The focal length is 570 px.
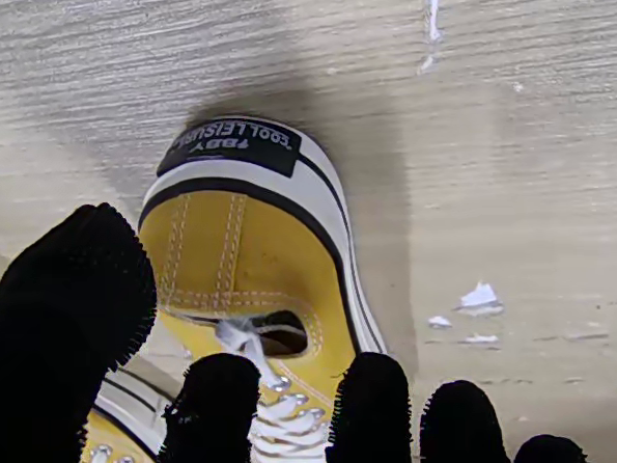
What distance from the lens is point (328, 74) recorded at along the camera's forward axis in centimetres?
16.7

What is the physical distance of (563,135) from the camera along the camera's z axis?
176 millimetres

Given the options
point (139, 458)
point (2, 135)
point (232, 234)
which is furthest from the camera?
point (139, 458)

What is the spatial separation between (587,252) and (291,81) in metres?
0.130

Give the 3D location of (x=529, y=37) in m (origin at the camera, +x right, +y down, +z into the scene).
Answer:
(0.057, -0.049, 0.153)

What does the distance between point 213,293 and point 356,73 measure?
0.245 feet

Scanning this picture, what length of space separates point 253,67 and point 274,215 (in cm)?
4.5

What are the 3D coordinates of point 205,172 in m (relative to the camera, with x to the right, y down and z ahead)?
(-0.029, -0.016, 0.160)

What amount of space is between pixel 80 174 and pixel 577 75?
16.7cm

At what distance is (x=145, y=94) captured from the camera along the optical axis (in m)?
0.179

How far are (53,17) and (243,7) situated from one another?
54mm

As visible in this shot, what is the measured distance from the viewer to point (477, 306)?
0.252m

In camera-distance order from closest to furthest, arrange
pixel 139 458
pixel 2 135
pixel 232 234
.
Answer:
pixel 232 234, pixel 2 135, pixel 139 458

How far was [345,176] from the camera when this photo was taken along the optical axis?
19.9 centimetres

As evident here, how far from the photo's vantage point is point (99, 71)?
174mm

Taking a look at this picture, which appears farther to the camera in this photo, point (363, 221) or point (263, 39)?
point (363, 221)

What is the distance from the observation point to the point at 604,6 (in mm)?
145

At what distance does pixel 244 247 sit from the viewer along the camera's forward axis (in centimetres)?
14.9

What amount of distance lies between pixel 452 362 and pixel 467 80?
0.175 m

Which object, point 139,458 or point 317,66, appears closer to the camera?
point 317,66

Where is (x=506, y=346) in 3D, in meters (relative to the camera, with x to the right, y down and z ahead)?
(0.097, 0.057, 0.277)

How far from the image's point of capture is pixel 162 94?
7.04 inches
